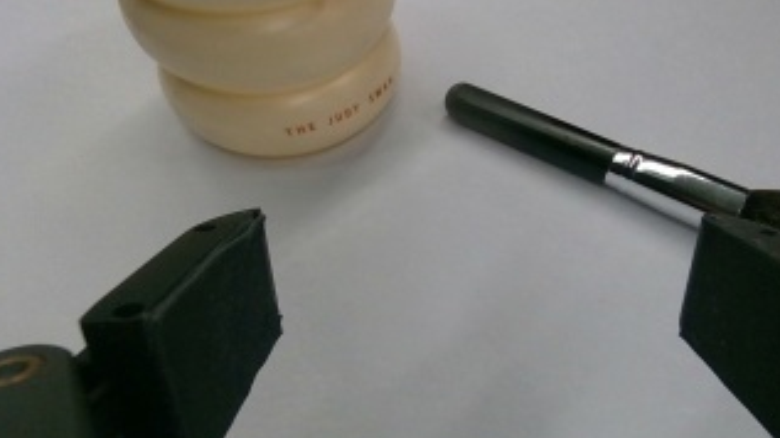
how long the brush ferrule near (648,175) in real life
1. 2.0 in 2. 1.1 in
1.
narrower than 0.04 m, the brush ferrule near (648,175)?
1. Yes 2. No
1.
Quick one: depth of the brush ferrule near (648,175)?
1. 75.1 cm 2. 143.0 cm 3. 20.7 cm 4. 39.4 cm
3.
